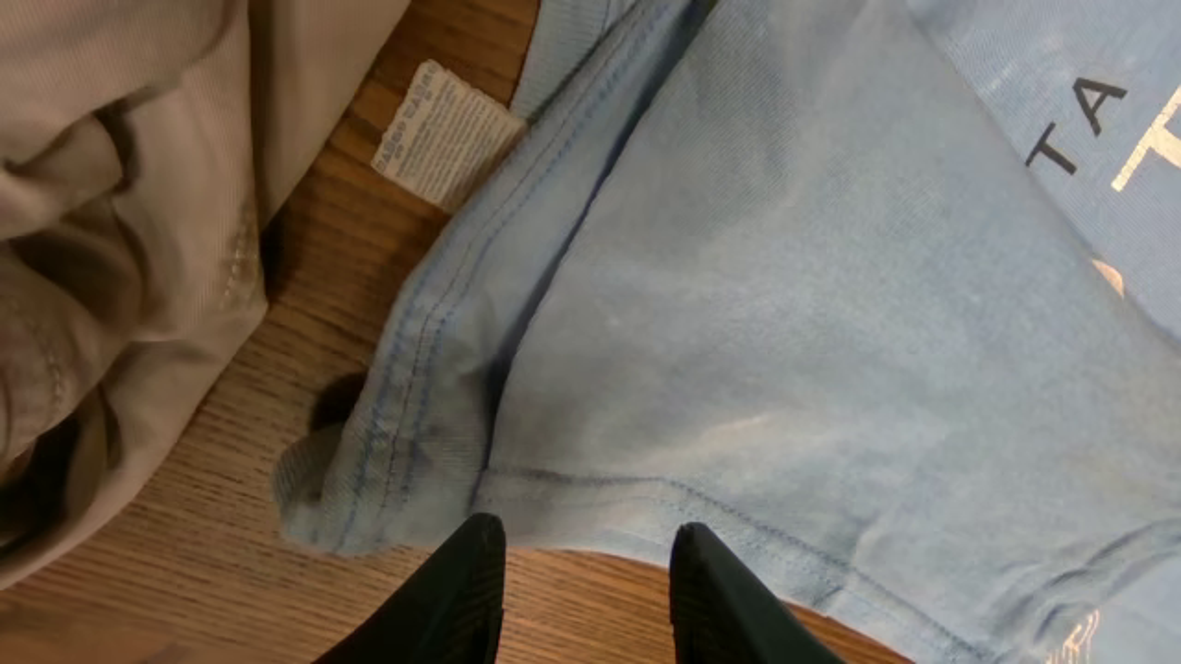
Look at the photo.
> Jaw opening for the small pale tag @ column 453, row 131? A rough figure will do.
23 mm.
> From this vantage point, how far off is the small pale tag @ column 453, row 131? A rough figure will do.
133 mm.
